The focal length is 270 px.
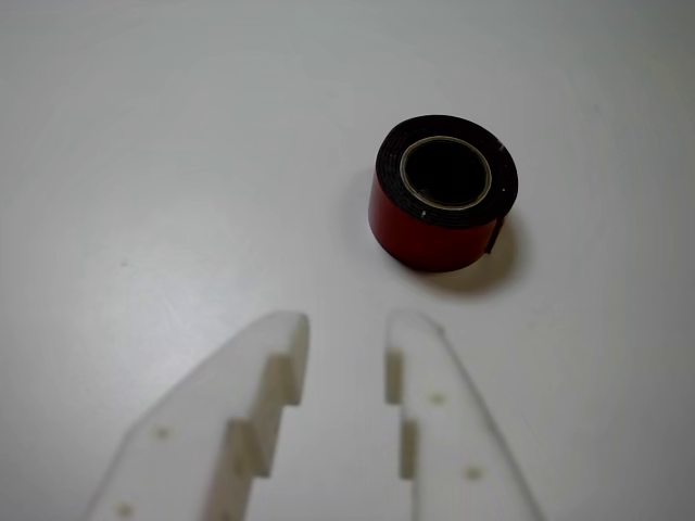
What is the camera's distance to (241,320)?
23.8cm

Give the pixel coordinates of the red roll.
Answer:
(445, 195)

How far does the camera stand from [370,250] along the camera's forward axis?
0.854 ft

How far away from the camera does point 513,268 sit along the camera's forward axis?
25.7 cm

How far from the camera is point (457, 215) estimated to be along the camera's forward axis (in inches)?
8.50

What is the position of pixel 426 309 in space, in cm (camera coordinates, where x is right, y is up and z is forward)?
(7.9, -4.6, 24.4)

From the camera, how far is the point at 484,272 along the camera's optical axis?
255 millimetres

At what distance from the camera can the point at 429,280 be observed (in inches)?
9.93

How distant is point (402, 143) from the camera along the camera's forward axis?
234 millimetres

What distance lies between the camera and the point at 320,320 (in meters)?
0.24

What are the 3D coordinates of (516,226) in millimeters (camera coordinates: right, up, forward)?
(179, 34, 270)
